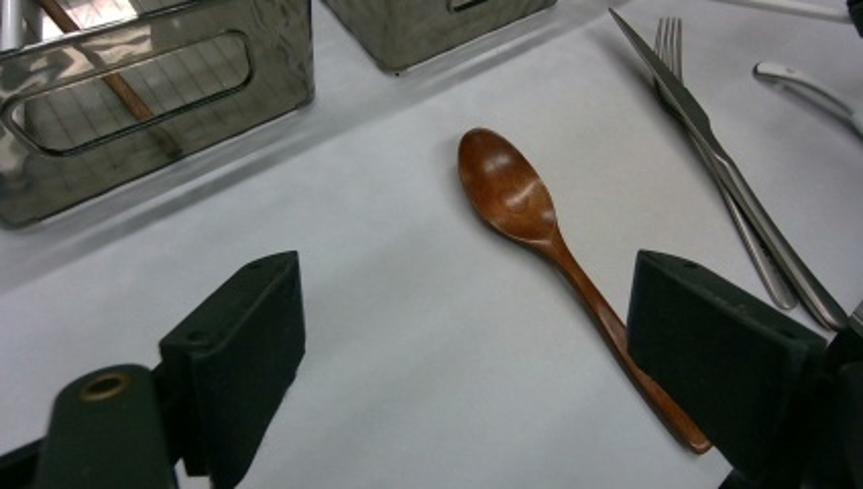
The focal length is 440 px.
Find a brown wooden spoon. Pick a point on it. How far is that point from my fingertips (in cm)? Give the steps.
Where the fingertips would meet: pixel (468, 273), depth ≈ 11.4 cm
Brown wooden spoon: pixel (550, 239), depth ≈ 21.7 cm
Forward = object depth - fingertip depth = 21.7 - 11.4 = 10.3 cm
Right of the fingertips ≈ 4.9 cm
Down from the fingertips ≈ -1.0 cm
Straight-line distance = √(forward² + right² + down²) = √(10.3² + 4.9² + (-1.0)²) = 11.4 cm
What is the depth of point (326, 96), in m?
0.241
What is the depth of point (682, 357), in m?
0.083
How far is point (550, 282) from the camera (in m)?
0.221
